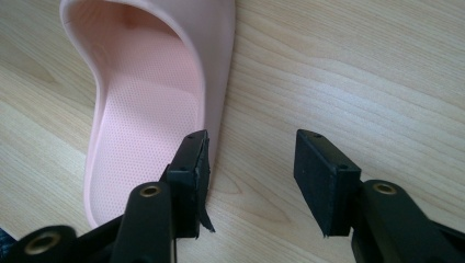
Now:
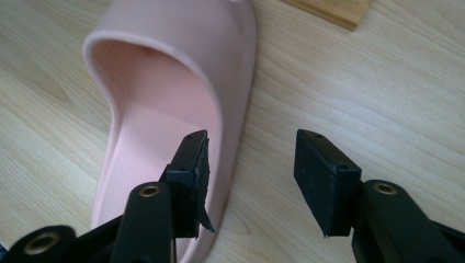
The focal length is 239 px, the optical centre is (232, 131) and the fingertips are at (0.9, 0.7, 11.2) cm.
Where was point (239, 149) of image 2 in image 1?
[225, 113]
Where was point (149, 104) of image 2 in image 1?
[133, 73]
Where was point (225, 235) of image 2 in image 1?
[217, 196]
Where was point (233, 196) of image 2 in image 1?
[222, 158]
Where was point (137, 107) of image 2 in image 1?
[121, 77]
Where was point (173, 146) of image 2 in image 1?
[160, 113]
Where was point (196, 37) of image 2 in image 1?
out of view
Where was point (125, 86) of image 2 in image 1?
[108, 56]
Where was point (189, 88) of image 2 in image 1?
[172, 55]
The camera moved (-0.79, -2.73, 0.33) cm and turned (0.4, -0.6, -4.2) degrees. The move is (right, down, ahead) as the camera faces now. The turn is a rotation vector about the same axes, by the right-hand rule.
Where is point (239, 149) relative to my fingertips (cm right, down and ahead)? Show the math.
Same point in image 1: (225, 113)
Lens distortion: small
Corrected for the turn = (225, 113) rotated by (-0.4, 0.6, 4.2) degrees = (229, 114)
Disparity in y = 114 - 149 = -35 px
Pixels from centre = 114 - 131 = -17 px
Depth = (focal length * move down - pixels from centre * move ahead) / disparity = (239 * (-2.73) - (-17) * 0.33) / (-35) = (-652.47 - (-5.61)) / (-35) = -646.86 / (-35) = 18.5 cm
Right of the camera = (x - centre x) * depth / focal length = (239 - 232) * 18.5 / 239 = 0.5 cm
Down from the camera = (y - centre y) * depth / focal length = (149 - 131) * 18.5 / 239 = 1.4 cm
Offset = (right, down, depth) - fingertips = (0.5, 1.4, 18.5) - (0.9, 0.7, 11.2) = (-0.4, 0.7, 7.3) cm
Is that point where the fingertips would close? no
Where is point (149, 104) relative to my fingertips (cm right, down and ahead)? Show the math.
Same point in image 1: (133, 73)
Lens distortion: small
Corrected for the turn = (133, 73) rotated by (-0.4, 0.6, 4.2) degrees = (141, 68)
Disparity in y = 68 - 104 = -36 px
Pixels from centre = 68 - 131 = -63 px
Depth = (focal length * move down - pixels from centre * move ahead) / disparity = (239 * (-2.73) - (-63) * 0.33) / (-36) = (-652.47 - (-20.79)) / (-36) = -631.68 / (-36) = 17.5 cm
Right of the camera = (x - centre x) * depth / focal length = (149 - 232) * 17.5 / 239 = -6.1 cm
Down from the camera = (y - centre y) * depth / focal length = (104 - 131) * 17.5 / 239 = -2.0 cm
Offset = (right, down, depth) - fingertips = (-6.1, -2.0, 17.5) - (0.9, 0.7, 11.2) = (-7.0, -2.7, 6.3) cm
Is that point where the fingertips would close? no
